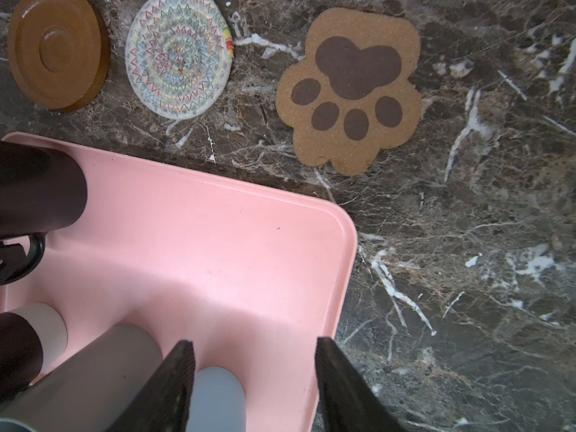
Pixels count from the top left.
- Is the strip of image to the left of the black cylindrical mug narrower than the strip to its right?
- yes
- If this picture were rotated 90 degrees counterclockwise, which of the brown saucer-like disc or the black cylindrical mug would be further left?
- the brown saucer-like disc
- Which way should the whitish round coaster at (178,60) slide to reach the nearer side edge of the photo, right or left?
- left
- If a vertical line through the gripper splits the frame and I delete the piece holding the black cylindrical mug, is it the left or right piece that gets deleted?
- left
